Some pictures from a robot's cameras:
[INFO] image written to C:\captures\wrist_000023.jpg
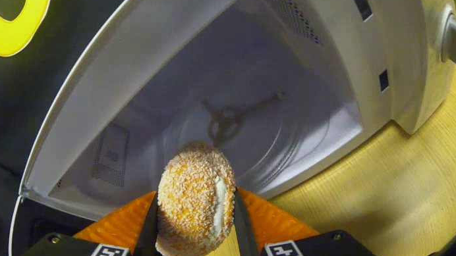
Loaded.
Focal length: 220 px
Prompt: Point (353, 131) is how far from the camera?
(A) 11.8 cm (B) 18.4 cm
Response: B

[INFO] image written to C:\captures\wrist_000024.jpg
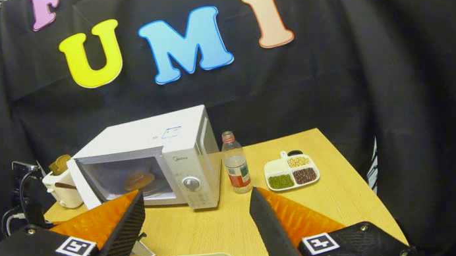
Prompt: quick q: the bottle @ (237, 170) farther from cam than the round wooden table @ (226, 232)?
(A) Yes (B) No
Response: A

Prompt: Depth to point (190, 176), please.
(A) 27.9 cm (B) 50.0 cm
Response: B

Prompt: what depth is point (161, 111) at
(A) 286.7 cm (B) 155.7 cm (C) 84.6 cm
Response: C

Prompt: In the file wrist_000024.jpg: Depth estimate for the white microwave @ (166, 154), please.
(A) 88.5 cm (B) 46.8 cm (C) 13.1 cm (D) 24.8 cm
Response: B

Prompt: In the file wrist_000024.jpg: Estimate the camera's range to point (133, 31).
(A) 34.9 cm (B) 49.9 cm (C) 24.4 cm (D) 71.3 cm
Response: D

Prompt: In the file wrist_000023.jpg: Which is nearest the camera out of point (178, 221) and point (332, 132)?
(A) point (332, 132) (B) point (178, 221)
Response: B

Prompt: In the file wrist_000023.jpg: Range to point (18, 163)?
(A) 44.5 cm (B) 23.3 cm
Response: A

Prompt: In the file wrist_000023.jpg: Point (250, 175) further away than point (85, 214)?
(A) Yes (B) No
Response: A

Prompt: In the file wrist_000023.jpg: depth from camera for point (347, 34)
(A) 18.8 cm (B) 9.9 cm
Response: B

